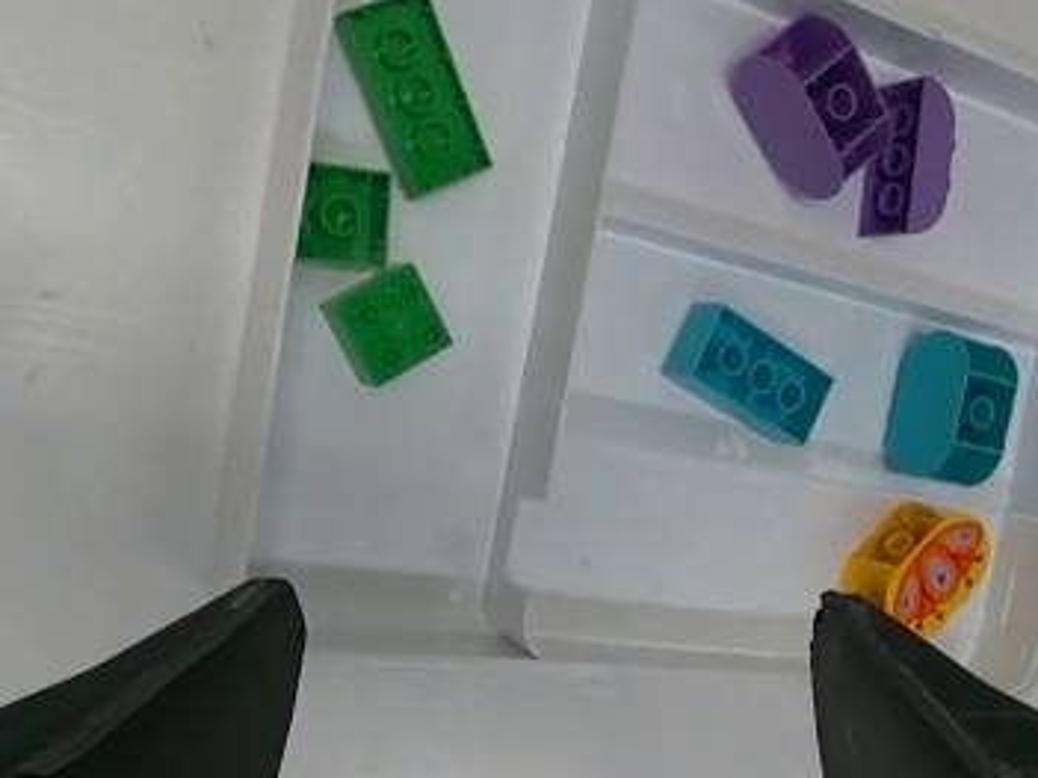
1. In pixel coordinates with the origin at the top-left and y increasing downward, which has the smaller y value: the green brick at pixel (385, 320) or the green lego at pixel (397, 48)?
the green lego
2. Scanning the photo bottom row first and moving up, which gets encountered later, the green lego at pixel (397, 48) or the green brick at pixel (385, 320)?
the green lego
